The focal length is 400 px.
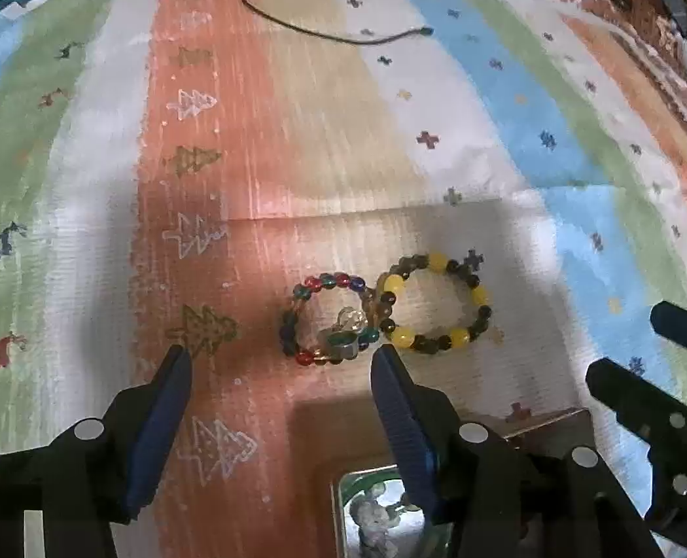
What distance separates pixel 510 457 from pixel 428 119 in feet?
1.042

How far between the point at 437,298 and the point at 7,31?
1.861 ft

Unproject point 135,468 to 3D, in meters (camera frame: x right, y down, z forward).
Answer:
(-0.041, 0.040, 0.067)

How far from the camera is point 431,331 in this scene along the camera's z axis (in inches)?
10.05

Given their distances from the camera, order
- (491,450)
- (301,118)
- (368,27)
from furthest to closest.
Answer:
(368,27)
(301,118)
(491,450)

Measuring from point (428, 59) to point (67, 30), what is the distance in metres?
0.413

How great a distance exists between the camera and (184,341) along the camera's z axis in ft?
0.712

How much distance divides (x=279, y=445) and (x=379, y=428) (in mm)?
59

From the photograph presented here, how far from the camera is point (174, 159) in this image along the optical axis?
26.8cm

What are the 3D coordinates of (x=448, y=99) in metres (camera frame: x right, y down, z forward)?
(0.107, -0.170, 0.353)

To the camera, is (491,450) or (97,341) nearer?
(491,450)

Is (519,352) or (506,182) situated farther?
(506,182)

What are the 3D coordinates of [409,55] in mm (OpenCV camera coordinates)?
(77, -231, 373)

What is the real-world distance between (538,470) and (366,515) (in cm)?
15.5

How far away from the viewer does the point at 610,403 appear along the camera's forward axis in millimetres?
128

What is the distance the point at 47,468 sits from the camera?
2.17 inches

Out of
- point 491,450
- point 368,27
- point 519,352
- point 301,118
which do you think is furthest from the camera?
point 368,27

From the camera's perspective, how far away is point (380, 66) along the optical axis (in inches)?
14.03

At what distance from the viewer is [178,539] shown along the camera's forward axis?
16.8 centimetres

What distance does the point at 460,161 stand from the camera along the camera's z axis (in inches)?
12.56

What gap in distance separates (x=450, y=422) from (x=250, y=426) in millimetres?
148

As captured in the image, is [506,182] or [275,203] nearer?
[275,203]

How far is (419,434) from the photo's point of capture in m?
0.083
